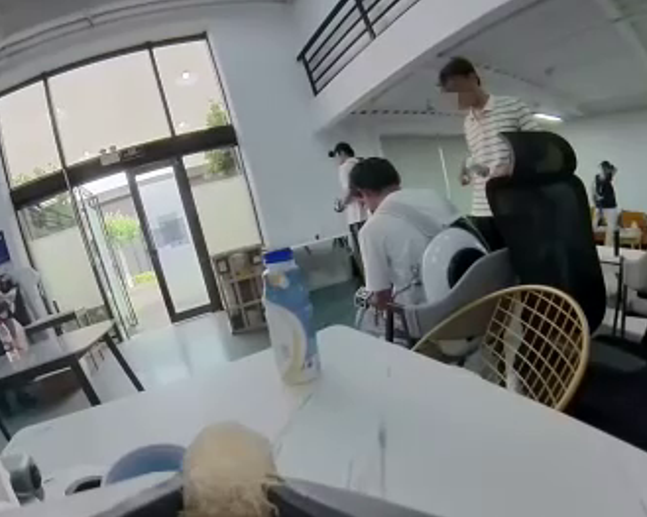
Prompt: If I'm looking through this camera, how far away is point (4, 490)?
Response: 6.5 centimeters

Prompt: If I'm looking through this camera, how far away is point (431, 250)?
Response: 105.7 centimeters

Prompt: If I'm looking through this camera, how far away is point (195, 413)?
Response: 35.4 centimeters

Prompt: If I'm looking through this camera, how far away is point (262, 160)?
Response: 445.9 centimeters

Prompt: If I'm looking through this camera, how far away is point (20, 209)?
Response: 304.4 centimeters

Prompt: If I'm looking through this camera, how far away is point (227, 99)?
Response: 435.3 centimeters

